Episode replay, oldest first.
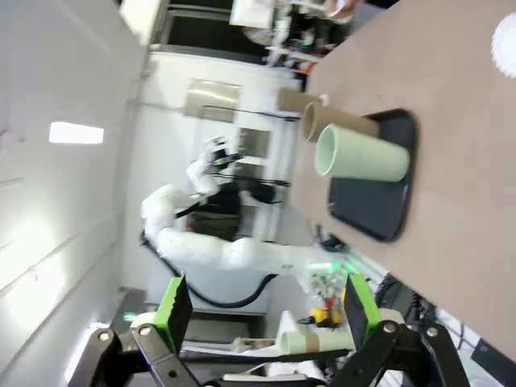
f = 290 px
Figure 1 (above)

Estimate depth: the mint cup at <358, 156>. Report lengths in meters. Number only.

0.46

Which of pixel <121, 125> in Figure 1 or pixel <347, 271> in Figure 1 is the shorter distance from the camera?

pixel <347, 271> in Figure 1

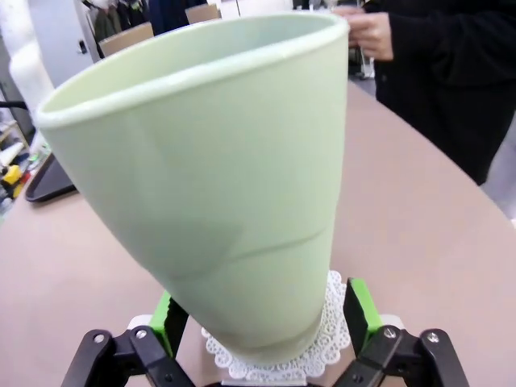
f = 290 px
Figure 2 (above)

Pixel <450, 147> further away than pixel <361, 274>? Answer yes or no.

yes

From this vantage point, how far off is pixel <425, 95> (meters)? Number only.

0.43

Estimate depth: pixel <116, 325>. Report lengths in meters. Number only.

0.18

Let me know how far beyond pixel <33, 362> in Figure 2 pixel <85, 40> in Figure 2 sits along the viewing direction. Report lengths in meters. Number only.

2.83

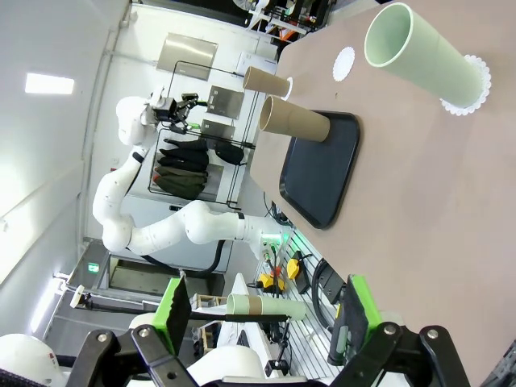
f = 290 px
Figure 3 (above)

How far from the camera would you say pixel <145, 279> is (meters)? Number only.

5.13

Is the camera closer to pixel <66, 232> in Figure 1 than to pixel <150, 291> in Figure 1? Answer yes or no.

yes

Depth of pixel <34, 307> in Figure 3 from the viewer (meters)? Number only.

2.39

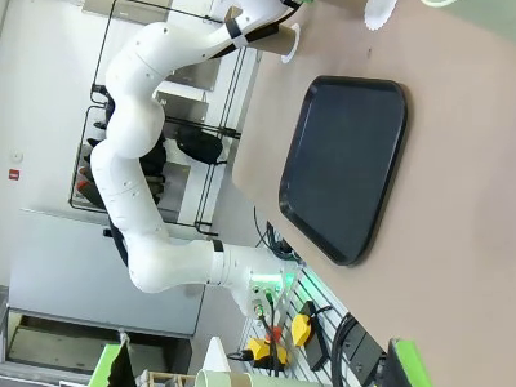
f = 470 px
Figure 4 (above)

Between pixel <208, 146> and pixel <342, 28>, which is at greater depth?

pixel <208, 146>

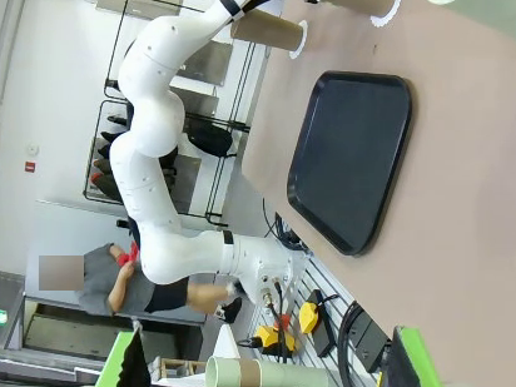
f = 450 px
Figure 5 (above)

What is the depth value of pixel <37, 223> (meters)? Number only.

4.06

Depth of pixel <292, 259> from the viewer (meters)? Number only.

1.14

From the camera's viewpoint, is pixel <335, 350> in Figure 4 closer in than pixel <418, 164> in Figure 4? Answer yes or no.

no

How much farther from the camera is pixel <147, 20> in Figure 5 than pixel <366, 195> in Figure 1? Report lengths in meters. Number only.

3.58

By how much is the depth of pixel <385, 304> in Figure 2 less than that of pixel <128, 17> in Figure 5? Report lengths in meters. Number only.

4.00

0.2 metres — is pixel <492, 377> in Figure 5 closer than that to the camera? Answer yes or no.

no

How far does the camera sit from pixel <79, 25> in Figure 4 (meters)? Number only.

4.10

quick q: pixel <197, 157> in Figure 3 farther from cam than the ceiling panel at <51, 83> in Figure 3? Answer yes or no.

yes

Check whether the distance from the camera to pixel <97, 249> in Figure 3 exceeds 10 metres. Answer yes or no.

no

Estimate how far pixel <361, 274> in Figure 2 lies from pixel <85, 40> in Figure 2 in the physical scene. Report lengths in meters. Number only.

4.32

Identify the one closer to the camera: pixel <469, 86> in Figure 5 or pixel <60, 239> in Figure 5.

pixel <469, 86> in Figure 5

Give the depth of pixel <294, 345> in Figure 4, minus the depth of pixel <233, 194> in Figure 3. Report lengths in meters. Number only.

-3.71

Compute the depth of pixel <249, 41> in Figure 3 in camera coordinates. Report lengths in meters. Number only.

4.15

